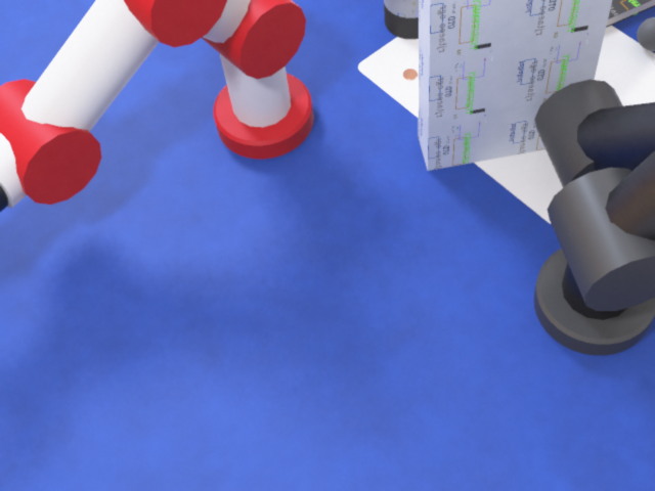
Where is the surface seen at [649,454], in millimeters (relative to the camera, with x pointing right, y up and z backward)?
(327, -212, -977)

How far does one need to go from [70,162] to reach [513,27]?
49.2 cm

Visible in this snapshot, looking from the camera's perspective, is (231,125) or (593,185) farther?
(231,125)

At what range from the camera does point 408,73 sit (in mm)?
1276

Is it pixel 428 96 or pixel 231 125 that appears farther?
pixel 231 125

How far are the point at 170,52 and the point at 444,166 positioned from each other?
0.426 m

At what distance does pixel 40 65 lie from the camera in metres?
1.339

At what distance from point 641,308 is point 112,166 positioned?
0.666 m

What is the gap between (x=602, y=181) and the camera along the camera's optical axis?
0.942 meters

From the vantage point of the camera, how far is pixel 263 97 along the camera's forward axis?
45.66 inches

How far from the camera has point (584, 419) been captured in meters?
1.002

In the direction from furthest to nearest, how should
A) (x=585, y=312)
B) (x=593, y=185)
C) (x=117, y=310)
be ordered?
(x=117, y=310) > (x=585, y=312) > (x=593, y=185)

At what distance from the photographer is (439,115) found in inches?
43.44

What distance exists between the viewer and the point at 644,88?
1234 millimetres

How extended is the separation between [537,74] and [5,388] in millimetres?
689

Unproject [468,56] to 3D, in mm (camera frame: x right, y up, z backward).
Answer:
(151, 202, -1030)

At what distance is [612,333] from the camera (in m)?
1.014

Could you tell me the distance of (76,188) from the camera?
106.9cm

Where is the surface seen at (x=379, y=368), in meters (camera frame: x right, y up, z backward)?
(0.056, -0.135, -1.051)

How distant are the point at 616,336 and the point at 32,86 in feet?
2.242

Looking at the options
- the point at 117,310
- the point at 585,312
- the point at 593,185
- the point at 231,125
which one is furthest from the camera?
the point at 231,125

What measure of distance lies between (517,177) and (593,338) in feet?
0.809

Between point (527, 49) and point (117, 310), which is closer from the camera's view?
point (527, 49)
